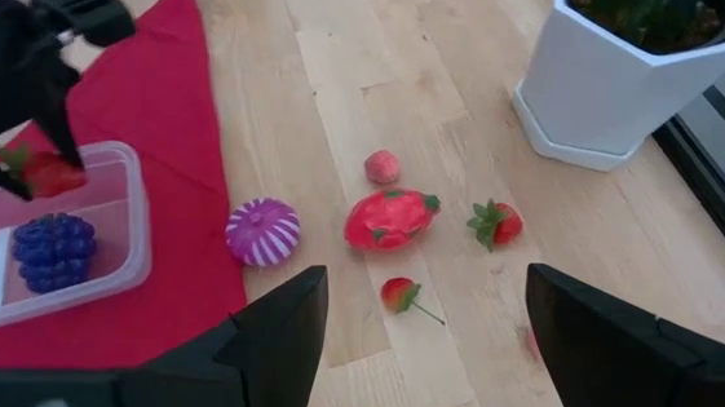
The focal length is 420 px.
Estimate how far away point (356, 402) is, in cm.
29.4
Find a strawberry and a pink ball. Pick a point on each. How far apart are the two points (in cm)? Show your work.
Strawberry: pixel (495, 221), depth ~ 32.9 cm
Pink ball: pixel (383, 167), depth ~ 35.7 cm
Offset across the image ~ 9.9 cm
Depth offset = 35.7 - 32.9 = 2.8 cm
Straight-line distance = sqrt(offset across the image**2 + depth offset**2) = sqrt(9.9**2 + 2.8**2) = 10.3 cm
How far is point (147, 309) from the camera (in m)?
0.31
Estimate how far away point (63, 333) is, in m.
0.30
